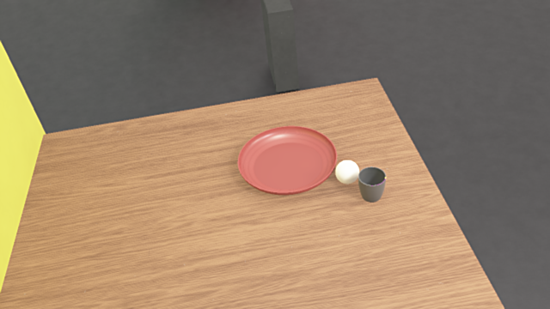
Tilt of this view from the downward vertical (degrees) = 49
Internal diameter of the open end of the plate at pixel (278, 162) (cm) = 18.5
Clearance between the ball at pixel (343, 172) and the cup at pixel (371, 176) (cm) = 1.3
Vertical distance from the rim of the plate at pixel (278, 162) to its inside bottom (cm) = 2.1
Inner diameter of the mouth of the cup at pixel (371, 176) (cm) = 4.5
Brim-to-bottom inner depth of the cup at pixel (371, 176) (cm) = 4.4
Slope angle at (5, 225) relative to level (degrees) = 90
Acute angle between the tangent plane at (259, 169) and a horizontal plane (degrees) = 0
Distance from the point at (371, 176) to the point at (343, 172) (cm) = 5.1
